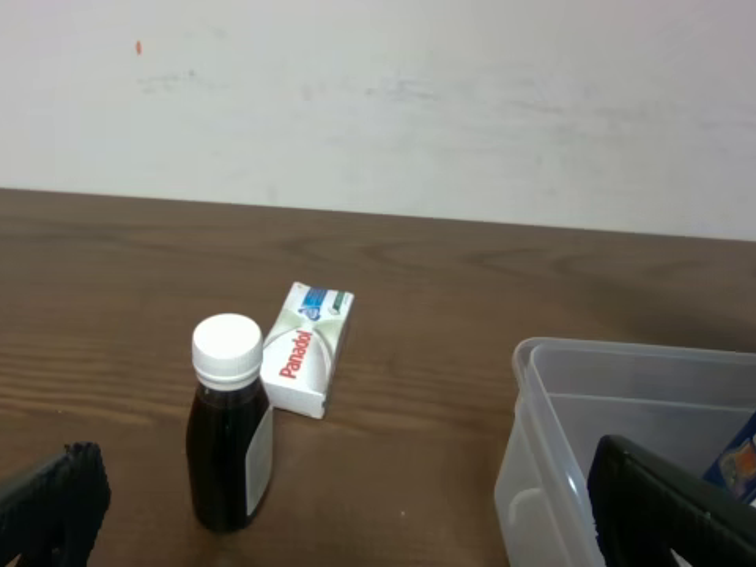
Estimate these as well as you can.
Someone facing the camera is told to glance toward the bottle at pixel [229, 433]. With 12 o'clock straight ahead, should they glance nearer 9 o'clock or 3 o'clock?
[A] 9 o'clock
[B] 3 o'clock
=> B
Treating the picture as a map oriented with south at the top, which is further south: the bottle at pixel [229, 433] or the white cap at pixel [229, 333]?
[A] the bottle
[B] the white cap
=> B
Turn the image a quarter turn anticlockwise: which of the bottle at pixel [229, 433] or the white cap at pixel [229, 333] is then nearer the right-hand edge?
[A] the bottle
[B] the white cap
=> A
